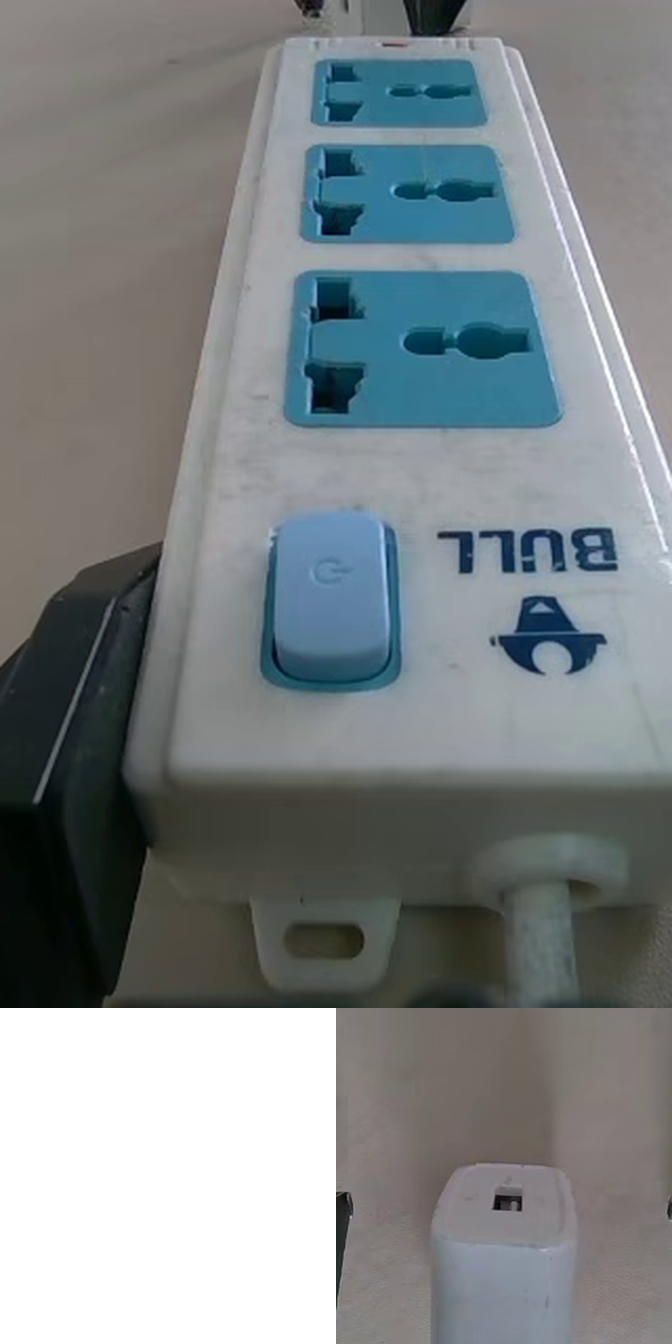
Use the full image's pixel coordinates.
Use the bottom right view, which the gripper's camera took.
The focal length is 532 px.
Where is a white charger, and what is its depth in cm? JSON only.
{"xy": [503, 1293], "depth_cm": 7.5}
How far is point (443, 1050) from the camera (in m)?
0.108
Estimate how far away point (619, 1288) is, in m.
0.116
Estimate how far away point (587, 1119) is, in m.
0.108
